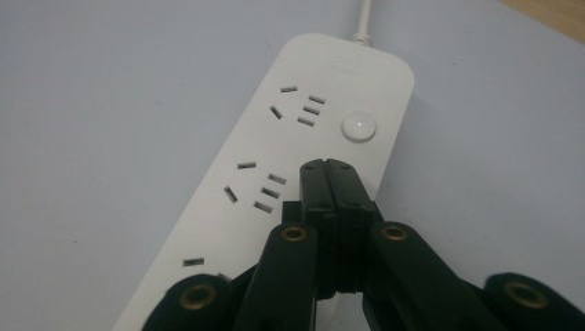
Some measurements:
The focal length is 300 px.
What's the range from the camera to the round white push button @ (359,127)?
About 5.0 inches.

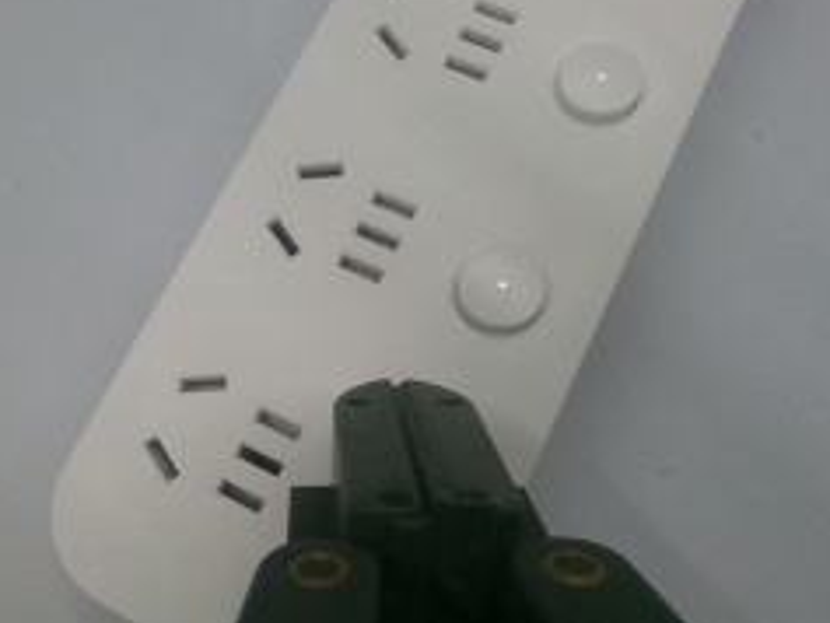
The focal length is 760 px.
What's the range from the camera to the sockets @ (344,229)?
About 5.0 inches.

